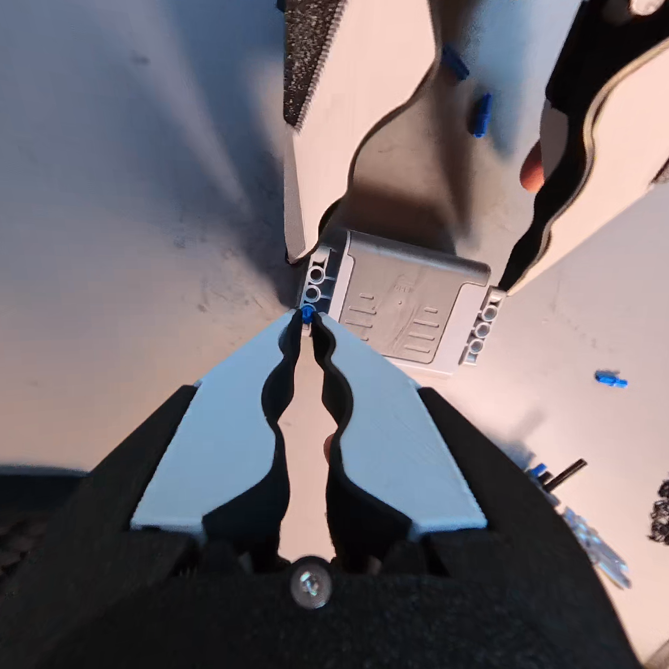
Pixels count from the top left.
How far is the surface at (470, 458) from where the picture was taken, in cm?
Approximately 7.7cm.
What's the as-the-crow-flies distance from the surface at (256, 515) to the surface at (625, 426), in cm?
Approximately 26.1cm.
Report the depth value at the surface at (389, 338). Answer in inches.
Approximately 6.3in.
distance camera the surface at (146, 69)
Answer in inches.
Approximately 5.6in.
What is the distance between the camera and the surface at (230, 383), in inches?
Approximately 3.7in.
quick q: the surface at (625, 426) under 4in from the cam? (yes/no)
No.
